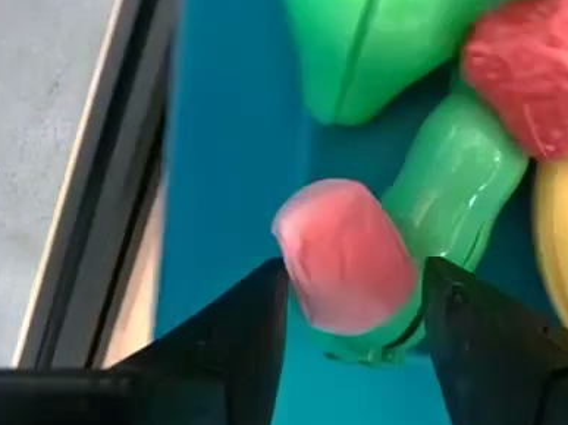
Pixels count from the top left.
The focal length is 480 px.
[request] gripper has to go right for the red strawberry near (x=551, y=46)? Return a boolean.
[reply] true
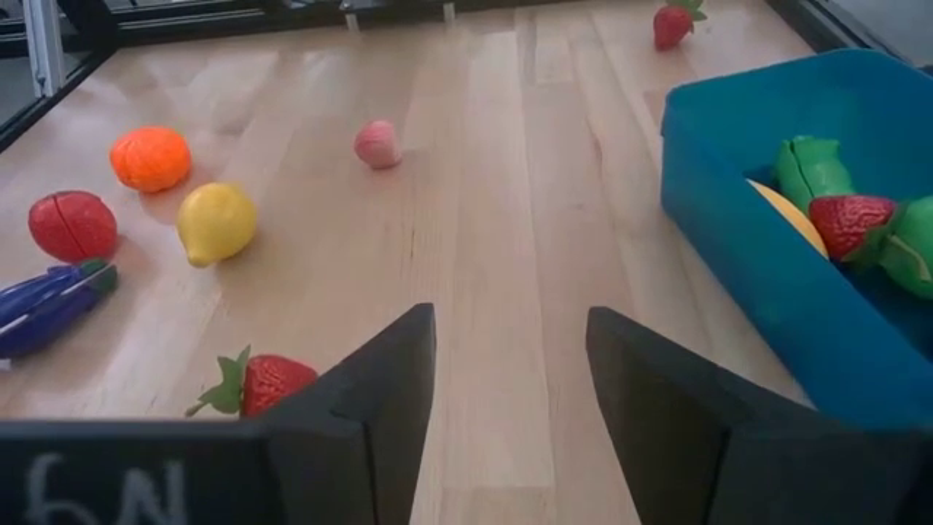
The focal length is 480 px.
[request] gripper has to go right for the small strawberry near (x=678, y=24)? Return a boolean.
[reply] true
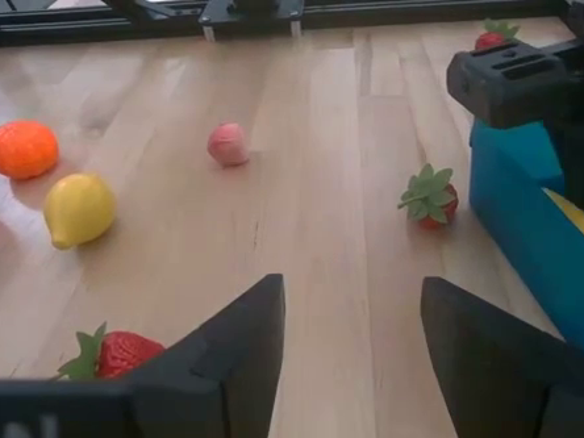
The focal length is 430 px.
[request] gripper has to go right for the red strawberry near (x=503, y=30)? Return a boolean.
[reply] true
